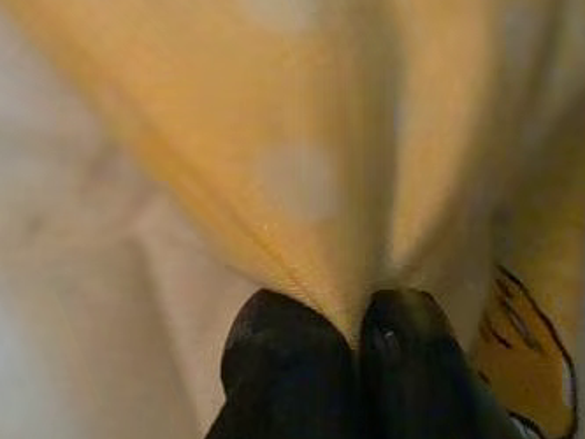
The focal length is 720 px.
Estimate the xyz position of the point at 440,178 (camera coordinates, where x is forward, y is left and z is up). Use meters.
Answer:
(0.094, -0.019, 0.005)

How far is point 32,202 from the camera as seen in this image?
168mm

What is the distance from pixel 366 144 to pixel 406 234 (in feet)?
0.040

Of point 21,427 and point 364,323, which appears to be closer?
point 364,323

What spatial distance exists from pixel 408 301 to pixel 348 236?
0.033ft

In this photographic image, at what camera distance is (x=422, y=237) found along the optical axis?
0.295 feet

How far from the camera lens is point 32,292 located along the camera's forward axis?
0.161 m

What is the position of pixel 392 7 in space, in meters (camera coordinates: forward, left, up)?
(0.100, -0.014, 0.029)

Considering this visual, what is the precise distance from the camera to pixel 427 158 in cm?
9.4

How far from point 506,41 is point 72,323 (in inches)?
4.27

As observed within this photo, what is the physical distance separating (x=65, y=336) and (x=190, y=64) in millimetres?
93

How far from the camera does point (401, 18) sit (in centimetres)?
10.0

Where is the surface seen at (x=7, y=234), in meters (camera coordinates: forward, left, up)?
(0.165, 0.066, -0.004)

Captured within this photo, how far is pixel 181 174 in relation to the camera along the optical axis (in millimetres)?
84

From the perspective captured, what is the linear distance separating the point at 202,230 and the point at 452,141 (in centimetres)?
3.6

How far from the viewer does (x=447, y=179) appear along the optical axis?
94 mm

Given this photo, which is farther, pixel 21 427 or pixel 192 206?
pixel 21 427

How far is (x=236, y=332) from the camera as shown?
78 millimetres

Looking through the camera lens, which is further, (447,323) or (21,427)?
(21,427)

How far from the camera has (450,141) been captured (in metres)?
0.096

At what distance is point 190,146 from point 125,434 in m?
0.096
